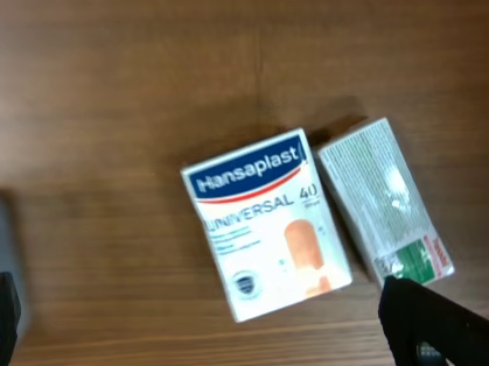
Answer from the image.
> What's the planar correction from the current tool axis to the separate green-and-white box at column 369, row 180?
right 0.104 metres, down 0.047 metres
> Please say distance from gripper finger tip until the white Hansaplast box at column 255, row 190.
0.141 metres
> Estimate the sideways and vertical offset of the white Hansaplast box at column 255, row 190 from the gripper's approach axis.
right 0.027 metres, down 0.045 metres
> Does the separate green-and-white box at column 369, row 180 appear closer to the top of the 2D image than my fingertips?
yes
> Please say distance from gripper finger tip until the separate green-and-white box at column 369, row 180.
0.187 metres
